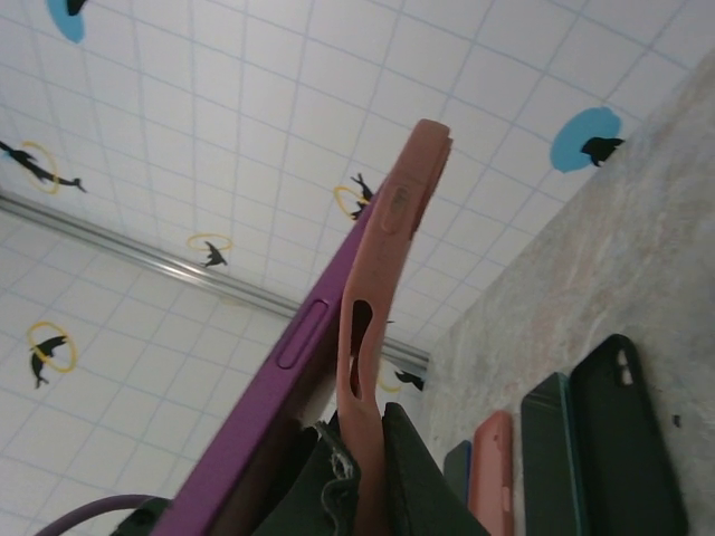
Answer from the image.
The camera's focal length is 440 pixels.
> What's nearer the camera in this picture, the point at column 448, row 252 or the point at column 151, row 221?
the point at column 448, row 252
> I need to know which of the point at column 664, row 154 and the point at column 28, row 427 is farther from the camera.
the point at column 28, row 427
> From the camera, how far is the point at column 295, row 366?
about 3.3 inches
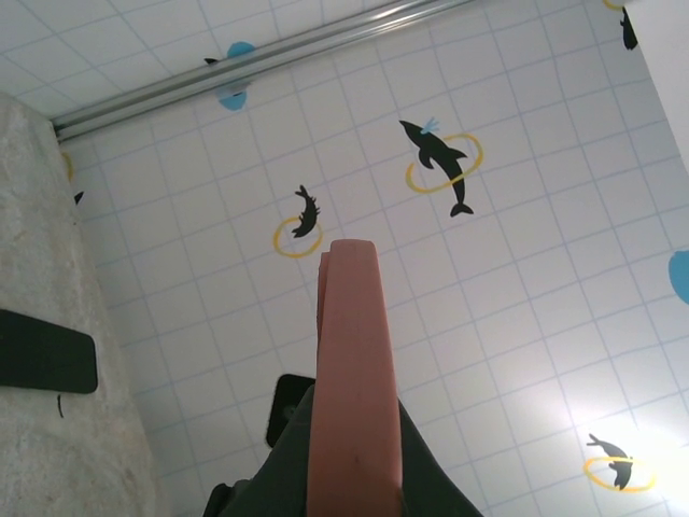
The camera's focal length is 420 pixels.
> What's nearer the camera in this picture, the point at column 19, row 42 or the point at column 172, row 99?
the point at column 19, row 42
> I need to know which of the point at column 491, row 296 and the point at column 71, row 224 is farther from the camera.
the point at column 491, row 296
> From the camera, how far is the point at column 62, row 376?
about 18.2 inches
